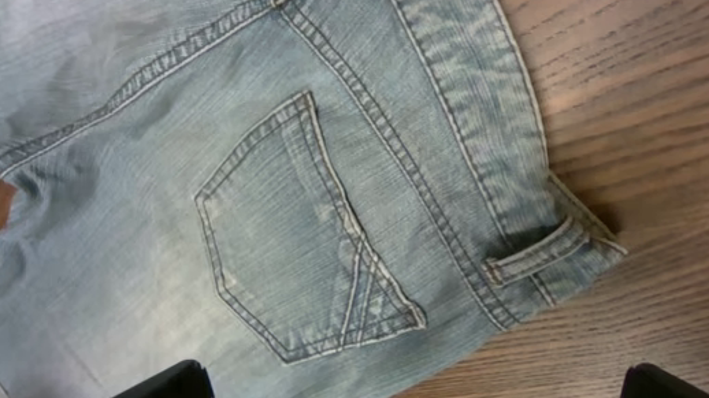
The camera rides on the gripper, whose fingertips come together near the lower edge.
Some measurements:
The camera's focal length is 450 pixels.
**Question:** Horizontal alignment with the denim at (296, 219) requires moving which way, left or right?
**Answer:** left

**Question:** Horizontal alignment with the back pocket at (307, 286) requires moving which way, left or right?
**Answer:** left

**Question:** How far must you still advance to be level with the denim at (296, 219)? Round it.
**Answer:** about 6 inches

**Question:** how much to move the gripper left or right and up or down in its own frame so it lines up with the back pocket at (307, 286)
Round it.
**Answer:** left by 2 inches / down by 3 inches

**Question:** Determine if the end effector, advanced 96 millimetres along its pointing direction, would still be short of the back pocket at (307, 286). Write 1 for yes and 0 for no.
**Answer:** 1

